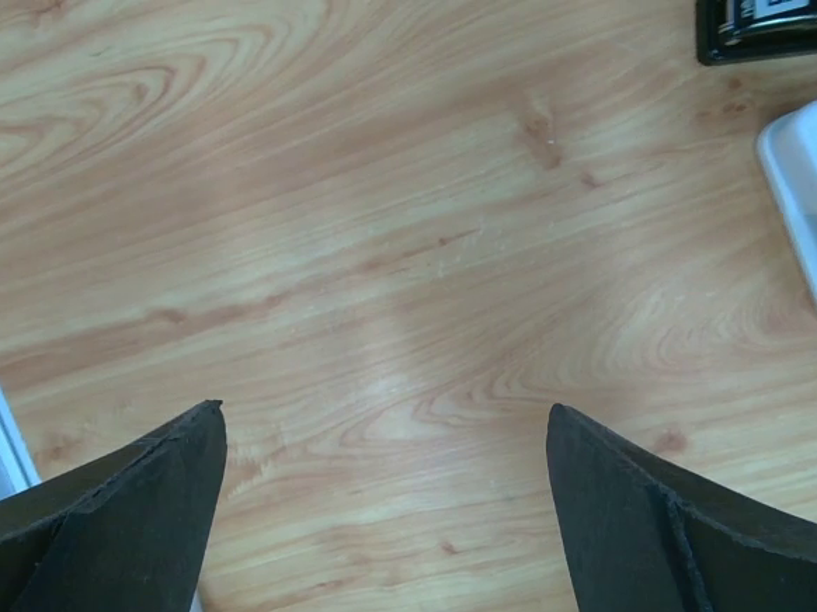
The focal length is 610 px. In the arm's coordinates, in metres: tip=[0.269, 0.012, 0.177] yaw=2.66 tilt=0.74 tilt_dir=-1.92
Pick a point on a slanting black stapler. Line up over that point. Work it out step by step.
Slanting black stapler: at (806, 34)
Spot straight below the gripper: (421, 326)
Error right in the image ≈ 0.168 m
Error up in the image ≈ 0.138 m
Image right, in the arm's axes = (cos(yaw), sin(yaw)) = (cos(2.66), sin(2.66)) = (-0.886, 0.463)
Image up, in the arm's axes = (-sin(yaw), cos(yaw)) = (-0.463, -0.886)
Move = error right × image right + error up × image up = 0.168 × (-0.886, 0.463) + 0.138 × (-0.463, -0.886) = (-0.213, -0.044) m
Target = tip + move = (0.269, 0.012) + (-0.213, -0.044) = (0.056, -0.032) m
Distance to move = √((-0.213)² + (-0.044)²) = 0.217 m
Lined up to begin with (within 0.02 m)? 0.217 ≥ 0.02, so no
